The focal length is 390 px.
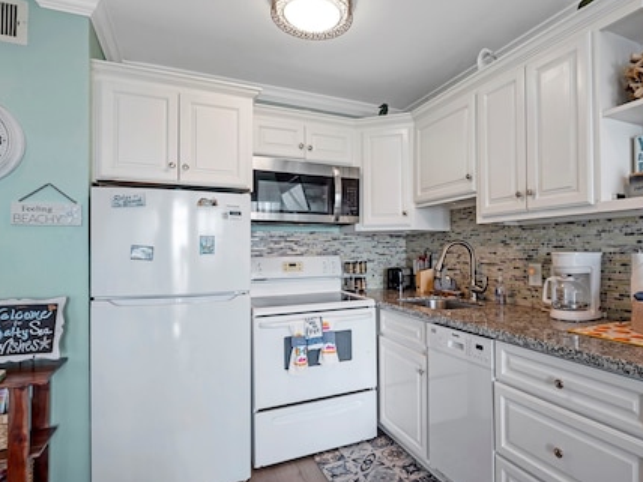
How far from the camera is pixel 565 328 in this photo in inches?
59.3

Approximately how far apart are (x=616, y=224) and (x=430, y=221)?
4.13ft

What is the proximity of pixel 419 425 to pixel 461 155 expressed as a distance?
5.06ft

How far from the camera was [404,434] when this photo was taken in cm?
221

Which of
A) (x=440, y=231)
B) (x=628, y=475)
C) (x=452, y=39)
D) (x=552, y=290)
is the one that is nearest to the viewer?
(x=628, y=475)

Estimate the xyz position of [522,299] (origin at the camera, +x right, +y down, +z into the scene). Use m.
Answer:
(1.20, 0.35, 2.20)

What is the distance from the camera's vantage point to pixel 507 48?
2.18 meters

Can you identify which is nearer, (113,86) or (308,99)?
(113,86)

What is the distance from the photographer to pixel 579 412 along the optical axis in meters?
1.18

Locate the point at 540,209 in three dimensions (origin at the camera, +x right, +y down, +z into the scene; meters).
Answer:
(1.03, -0.15, 1.73)

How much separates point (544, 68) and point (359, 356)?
184cm

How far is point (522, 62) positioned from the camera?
1.81 metres

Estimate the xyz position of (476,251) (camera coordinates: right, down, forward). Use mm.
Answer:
(1078, 73, 2590)

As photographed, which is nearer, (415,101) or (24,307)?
(24,307)

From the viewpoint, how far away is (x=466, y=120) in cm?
221

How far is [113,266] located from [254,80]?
5.14 ft

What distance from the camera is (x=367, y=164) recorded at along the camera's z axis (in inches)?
112

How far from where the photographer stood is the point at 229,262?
2.12m

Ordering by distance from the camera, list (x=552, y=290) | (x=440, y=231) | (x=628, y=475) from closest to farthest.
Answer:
(x=628, y=475)
(x=552, y=290)
(x=440, y=231)

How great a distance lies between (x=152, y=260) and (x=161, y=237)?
0.38ft

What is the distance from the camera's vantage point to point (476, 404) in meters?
1.63

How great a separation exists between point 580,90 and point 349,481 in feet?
7.15

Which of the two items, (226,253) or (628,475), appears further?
(226,253)
